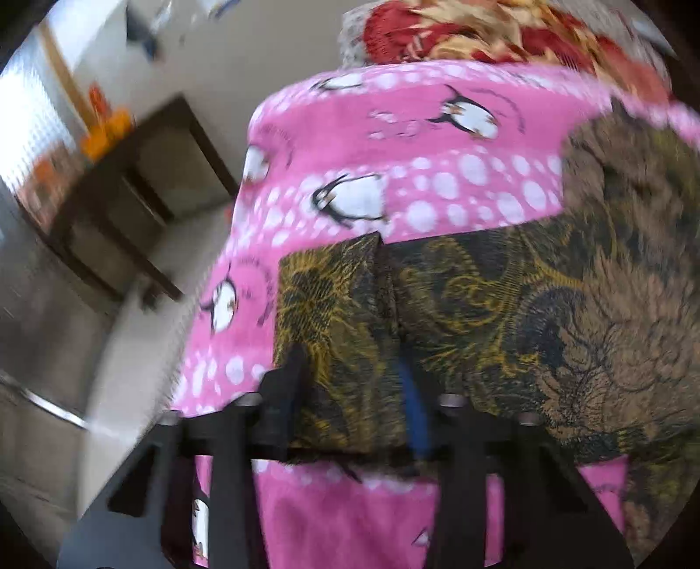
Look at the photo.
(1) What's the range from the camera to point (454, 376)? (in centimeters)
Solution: roughly 11.1 centimeters
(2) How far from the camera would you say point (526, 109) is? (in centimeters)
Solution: roughly 15.4 centimeters
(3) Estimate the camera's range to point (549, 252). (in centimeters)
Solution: roughly 12.7 centimeters
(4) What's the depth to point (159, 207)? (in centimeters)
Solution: roughly 165.8 centimeters
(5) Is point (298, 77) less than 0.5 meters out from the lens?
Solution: no
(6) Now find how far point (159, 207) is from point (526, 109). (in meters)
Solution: roughly 2.240 meters
